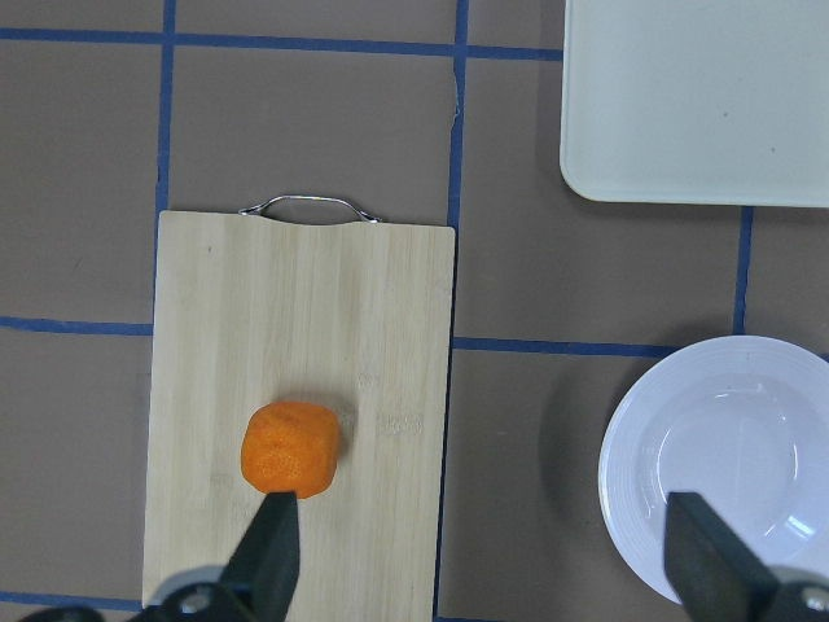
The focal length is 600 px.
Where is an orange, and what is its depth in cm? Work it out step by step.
Pixel: (292, 437)
Edge pixels: (244, 441), (337, 455)
Apparent span = √((337 − 244)² + (455 − 441)²) = 94 px
True span ≈ 6.9 cm
Depth = focal length × true span / apparent span = 600 × 6.9 / 94 = 44.0 cm
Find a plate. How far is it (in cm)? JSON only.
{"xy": [723, 421], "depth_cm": 49.0}
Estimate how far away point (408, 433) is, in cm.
49.4
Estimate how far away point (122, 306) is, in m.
0.503
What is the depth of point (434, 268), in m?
0.489
